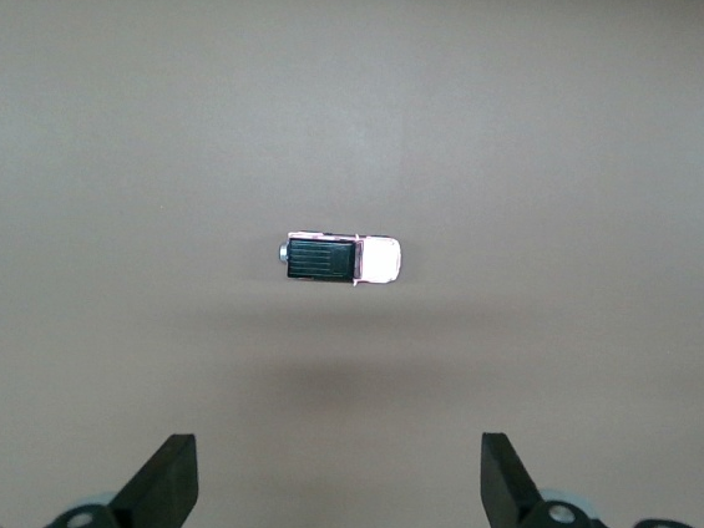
the spot at pixel 423,72 depth value:
52.5 cm
the spot at pixel 628,189 observed depth:
53.9 cm
viewer distance to the spot at pixel 358,218:
55.2 cm
lens-to-spot at pixel 557,121 distance:
53.0 cm
distance from camera to the spot at pixel 496,311:
56.3 cm
the spot at pixel 496,311 distance from the spot at pixel 358,218:
19.6 cm
